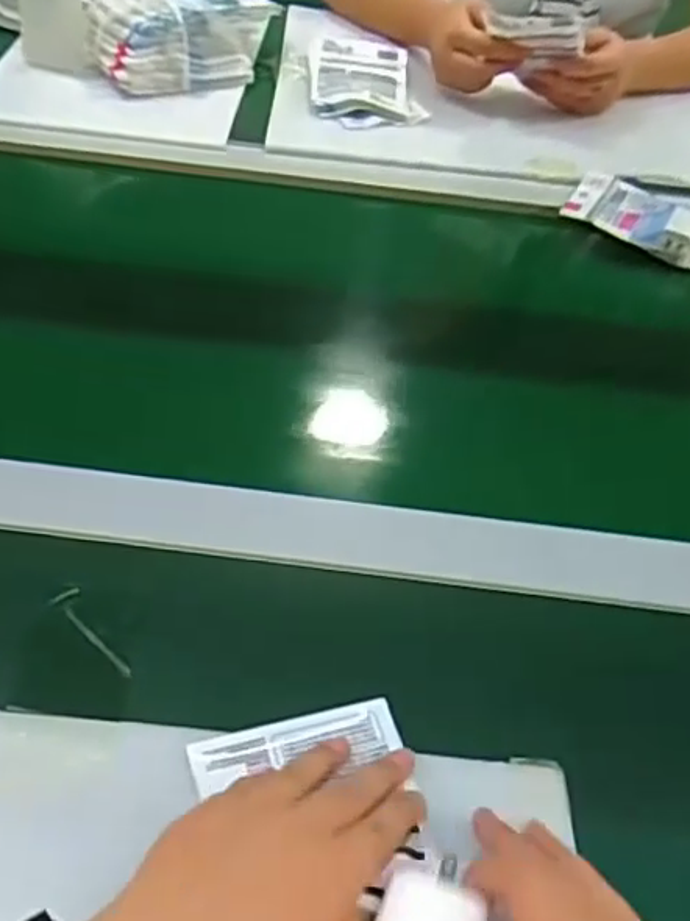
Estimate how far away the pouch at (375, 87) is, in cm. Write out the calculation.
Endpoints: (312, 110), (425, 110)
True span ≈ 12.4 cm
Span in pixels = 425 - 312 = 113 px
Focal length ≈ 870 px
Distance = focal length * true span / span in pixels = 870 * 12.4 / 113 = 95.5 cm
